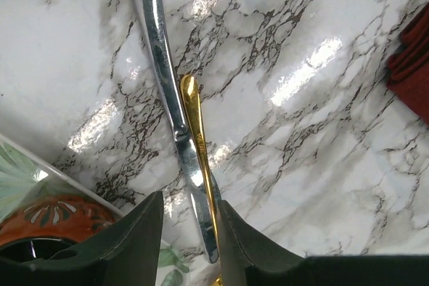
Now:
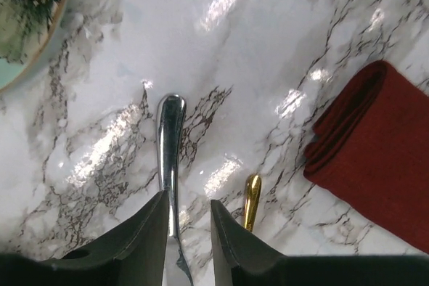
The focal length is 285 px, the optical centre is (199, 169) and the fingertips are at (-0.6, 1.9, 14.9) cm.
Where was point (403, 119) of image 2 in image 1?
out of view
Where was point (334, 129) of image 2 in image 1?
[426, 36]
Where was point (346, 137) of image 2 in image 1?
out of view
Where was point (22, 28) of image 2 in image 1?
out of view
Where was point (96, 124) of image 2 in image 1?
[178, 11]
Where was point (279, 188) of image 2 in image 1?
[354, 104]
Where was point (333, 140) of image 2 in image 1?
[424, 47]
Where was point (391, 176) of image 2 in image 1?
out of view
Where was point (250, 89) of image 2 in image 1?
out of view
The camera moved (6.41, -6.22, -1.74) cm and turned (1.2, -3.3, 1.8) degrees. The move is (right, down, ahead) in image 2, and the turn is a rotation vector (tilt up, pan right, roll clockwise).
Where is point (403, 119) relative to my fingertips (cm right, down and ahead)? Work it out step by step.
Match in image 1: out of view, so can't triangulate
Estimated depth ~ 18.0 cm
Right of the camera ~ 13.1 cm
Down from the camera ~ -3.2 cm
Offset = (right, down, depth) - fingertips = (13.1, -3.2, 18.0) - (-0.6, 1.9, 14.9) = (13.7, -5.1, 3.1) cm
Between the fingers? no
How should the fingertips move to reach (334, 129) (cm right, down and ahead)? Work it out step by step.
Match in image 1: (426, 36)
Lens distortion: small
Corrected for the turn = (426, 36) rotated by (-1.2, 3.3, -1.8) degrees = (447, 29)
Parallax in x = 447 - 334 = 113 px
Pixels from centre = 447 - 199 = 248 px
Depth = (focal length * move right - pixels from centre * move ahead) / parallax = (285 * 6.41 - 248 * (-1.74)) / 113 = (1826.85 - (-431.52)) / 113 = 2258.37 / 113 = 20.0 cm
Right of the camera = (x - centre x) * depth / focal length = (334 - 199) * 20.0 / 285 = 9.5 cm
Down from the camera = (y - centre y) * depth / focal length = (129 - 169) * 20.0 / 285 = -2.8 cm
Offset = (right, down, depth) - fingertips = (9.5, -2.8, 20.0) - (-0.6, 1.9, 14.9) = (10.1, -4.7, 5.1) cm
Between the fingers? no
